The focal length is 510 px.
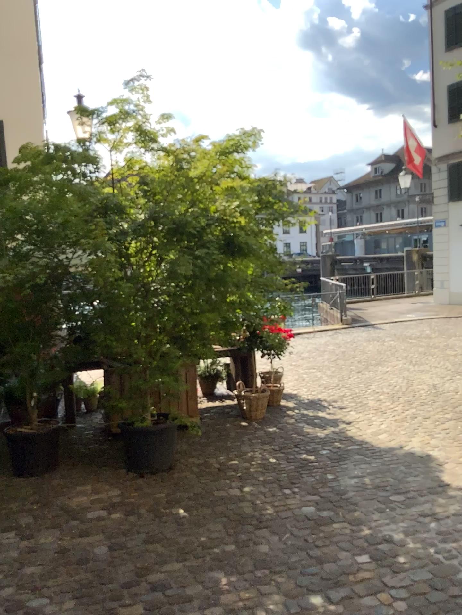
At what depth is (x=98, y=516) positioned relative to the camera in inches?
136

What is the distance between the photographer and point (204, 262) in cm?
395

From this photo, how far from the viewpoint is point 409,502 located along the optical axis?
3.45 metres

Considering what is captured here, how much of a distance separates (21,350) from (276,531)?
8.18 ft

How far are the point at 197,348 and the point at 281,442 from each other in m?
1.33

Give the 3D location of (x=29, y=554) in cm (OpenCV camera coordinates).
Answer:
(-117, 144, 296)

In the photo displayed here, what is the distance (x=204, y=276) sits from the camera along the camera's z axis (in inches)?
159

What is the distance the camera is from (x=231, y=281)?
4.08 meters

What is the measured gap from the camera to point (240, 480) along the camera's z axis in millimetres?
3994

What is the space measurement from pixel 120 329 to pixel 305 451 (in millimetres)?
1990

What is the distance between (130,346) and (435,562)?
2.66 m

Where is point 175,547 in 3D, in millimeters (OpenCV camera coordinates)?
(-329, 1416, 2994)

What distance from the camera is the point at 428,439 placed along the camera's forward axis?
187 inches

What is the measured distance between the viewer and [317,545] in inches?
116

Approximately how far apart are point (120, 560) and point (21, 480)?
1722 millimetres

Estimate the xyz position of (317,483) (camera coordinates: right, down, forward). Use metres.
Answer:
(0.65, 1.34, 3.87)

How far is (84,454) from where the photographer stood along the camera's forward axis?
4852 mm
